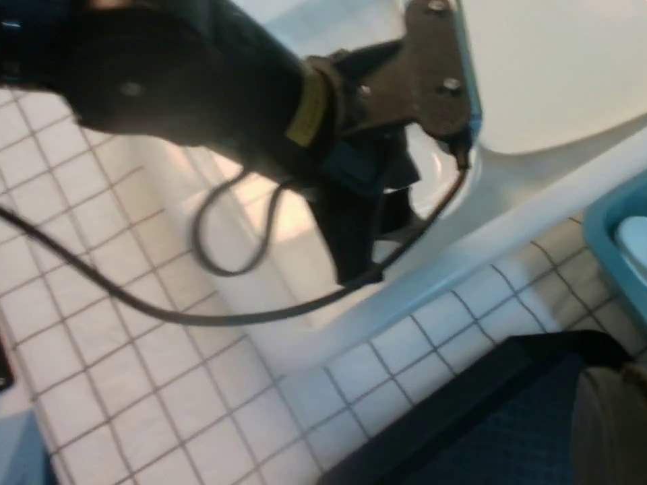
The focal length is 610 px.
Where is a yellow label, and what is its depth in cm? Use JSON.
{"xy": [304, 126], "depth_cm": 27.9}
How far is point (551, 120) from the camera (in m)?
0.533
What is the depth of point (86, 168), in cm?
55.2
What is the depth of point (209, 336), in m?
0.490
